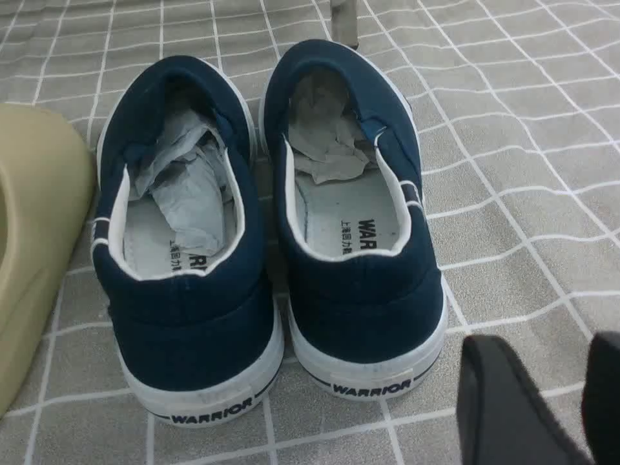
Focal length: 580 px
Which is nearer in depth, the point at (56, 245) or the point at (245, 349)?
the point at (245, 349)
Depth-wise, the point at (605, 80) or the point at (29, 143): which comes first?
the point at (29, 143)
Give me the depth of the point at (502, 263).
30.9cm
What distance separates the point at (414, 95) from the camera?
43.8cm
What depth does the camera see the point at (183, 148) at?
31.7cm
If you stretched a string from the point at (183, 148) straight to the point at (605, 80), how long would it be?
31.8cm
